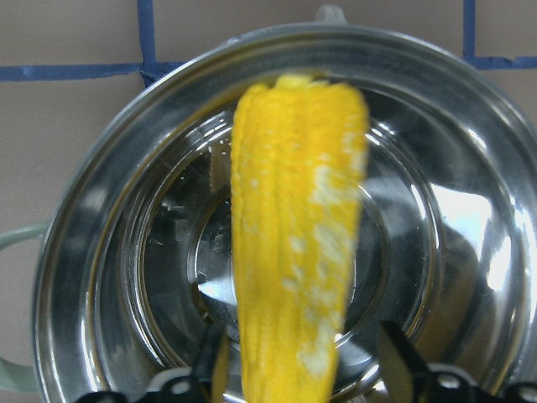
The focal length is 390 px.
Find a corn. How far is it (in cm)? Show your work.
Location: (294, 251)
Edge pixels: (231, 237), (356, 241)
Span in pixels = √((356 − 231)² + (241 − 237)²) = 125 px
Physical span ≈ 6.0 cm
Depth = focal length × physical span ÷ span in pixels = 390 × 6.0 ÷ 125 = 18.7 cm
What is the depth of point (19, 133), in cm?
25.1
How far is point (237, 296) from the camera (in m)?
0.191
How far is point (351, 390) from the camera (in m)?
0.249
